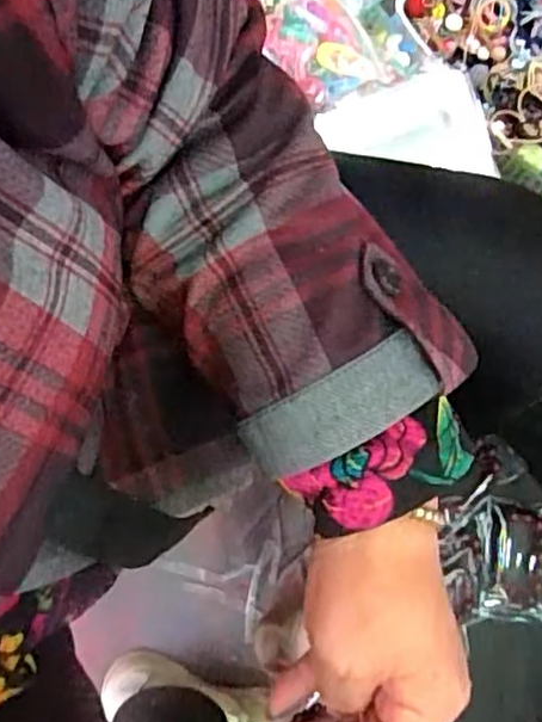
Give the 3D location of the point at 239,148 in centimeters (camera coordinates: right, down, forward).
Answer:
(-1.3, -8.8, 28.7)

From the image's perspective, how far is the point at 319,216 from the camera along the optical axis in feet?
0.97

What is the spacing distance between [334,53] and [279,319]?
0.39 meters

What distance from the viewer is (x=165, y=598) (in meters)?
0.78

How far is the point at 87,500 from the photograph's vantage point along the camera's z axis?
0.32 meters

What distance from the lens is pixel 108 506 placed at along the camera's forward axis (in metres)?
0.33

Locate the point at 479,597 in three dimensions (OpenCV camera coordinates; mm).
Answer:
(206, 231, 755)

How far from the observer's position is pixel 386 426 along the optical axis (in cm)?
28.6

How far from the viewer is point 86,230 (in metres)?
0.24

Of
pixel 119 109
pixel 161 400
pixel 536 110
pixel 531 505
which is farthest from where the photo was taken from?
pixel 531 505

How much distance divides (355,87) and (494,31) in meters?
0.21

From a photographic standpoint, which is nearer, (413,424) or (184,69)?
(184,69)

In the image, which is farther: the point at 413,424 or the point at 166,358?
the point at 166,358

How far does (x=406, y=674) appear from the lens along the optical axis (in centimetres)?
27.9

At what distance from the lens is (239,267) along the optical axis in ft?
0.96

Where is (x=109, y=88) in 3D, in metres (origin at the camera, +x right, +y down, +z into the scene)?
(-0.055, -0.092, 0.233)

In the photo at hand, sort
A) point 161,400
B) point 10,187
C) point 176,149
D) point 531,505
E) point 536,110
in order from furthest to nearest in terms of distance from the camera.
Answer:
1. point 531,505
2. point 536,110
3. point 161,400
4. point 176,149
5. point 10,187

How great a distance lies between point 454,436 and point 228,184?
0.457ft

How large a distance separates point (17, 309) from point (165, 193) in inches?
3.83

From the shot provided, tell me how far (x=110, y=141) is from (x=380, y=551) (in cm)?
18.4

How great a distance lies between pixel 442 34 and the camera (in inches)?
28.66

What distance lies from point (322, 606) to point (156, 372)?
150mm

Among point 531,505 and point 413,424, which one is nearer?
point 413,424
